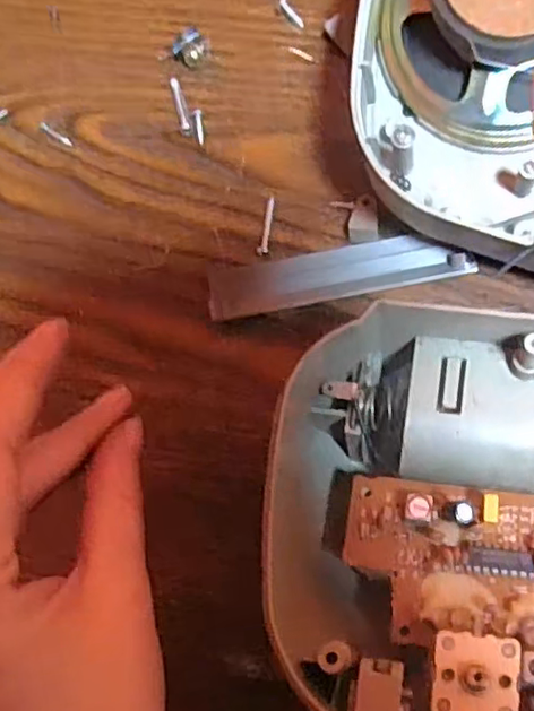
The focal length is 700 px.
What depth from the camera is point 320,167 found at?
25.5cm

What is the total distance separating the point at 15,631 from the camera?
0.143 meters

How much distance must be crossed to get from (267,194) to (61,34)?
0.314ft

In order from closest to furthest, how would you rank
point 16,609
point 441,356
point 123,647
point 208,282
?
point 16,609 < point 123,647 < point 441,356 < point 208,282

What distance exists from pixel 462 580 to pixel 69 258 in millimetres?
174

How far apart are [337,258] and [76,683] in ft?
0.509

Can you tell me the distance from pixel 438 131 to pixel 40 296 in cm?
14.6

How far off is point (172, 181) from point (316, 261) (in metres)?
0.059

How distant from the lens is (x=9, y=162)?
275 millimetres

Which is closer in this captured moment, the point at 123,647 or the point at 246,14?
the point at 123,647

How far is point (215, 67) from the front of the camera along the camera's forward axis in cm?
26.7

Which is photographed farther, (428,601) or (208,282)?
(208,282)

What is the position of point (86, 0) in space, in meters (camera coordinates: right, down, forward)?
(-0.062, -0.123, 0.282)

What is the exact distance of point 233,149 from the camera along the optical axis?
261 mm

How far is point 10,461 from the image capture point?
0.154 metres

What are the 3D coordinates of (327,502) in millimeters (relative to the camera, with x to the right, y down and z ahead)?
(19, 46, 215)

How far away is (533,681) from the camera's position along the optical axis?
15.7 cm

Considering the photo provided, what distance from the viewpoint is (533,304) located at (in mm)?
231

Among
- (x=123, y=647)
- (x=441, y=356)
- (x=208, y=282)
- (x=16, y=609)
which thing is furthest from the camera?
(x=208, y=282)

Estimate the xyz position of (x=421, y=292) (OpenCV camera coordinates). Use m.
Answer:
(0.053, -0.021, 0.239)

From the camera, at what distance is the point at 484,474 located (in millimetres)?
191

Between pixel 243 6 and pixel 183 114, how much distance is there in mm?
44

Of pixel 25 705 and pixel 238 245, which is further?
pixel 238 245
